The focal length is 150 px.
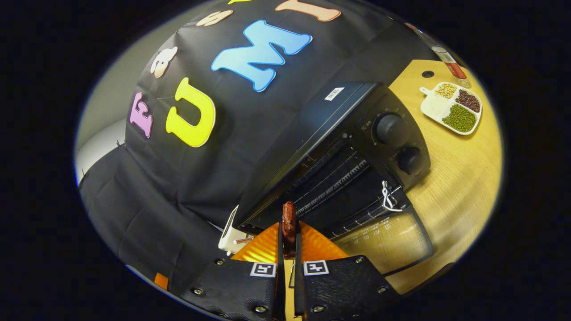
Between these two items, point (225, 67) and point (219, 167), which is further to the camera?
point (219, 167)

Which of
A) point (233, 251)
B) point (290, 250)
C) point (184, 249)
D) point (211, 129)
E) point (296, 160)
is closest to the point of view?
point (290, 250)

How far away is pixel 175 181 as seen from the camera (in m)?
0.668

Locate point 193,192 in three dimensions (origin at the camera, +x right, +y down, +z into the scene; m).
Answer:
(-0.542, 0.195, 0.693)

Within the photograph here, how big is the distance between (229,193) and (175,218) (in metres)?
0.564

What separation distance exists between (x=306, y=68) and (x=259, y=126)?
29.1 centimetres

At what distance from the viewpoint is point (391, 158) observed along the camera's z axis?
0.130 m

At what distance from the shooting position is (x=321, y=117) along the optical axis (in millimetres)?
158

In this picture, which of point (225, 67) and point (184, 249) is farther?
point (184, 249)

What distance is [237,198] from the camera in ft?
2.306

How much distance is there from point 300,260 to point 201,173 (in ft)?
2.304

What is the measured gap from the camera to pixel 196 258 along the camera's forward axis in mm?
685

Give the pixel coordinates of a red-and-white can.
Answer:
[449,63]

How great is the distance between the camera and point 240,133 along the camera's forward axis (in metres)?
0.512

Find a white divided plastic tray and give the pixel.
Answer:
[452,108]

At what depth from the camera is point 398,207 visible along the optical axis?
147 mm

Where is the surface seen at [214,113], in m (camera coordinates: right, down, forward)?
(-0.271, -0.215, 0.466)

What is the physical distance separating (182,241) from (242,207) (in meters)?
1.004

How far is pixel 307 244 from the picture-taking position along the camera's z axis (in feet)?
0.283
